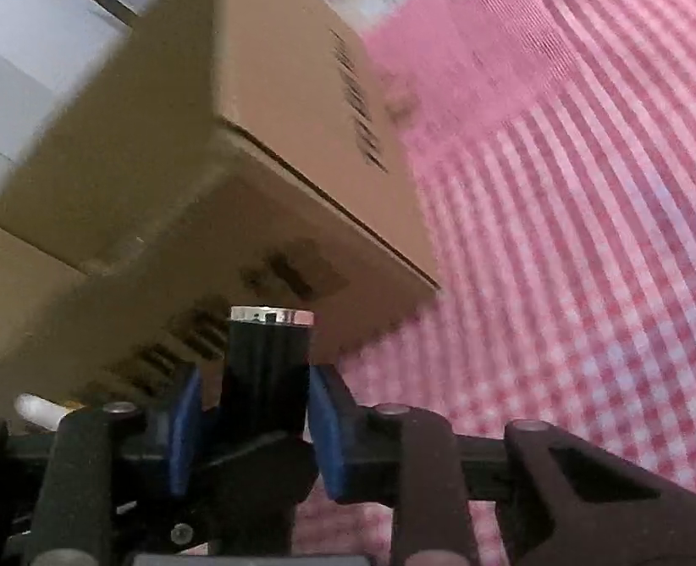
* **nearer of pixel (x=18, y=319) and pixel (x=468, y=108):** pixel (x=468, y=108)
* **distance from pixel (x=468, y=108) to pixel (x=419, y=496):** 203mm
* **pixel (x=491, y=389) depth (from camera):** 185mm
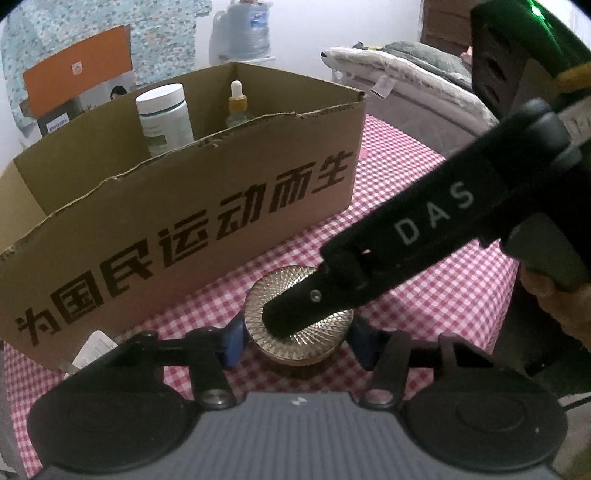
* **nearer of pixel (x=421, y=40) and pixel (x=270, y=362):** pixel (x=270, y=362)
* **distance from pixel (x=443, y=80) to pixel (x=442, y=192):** 627mm
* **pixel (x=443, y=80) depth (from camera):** 467mm
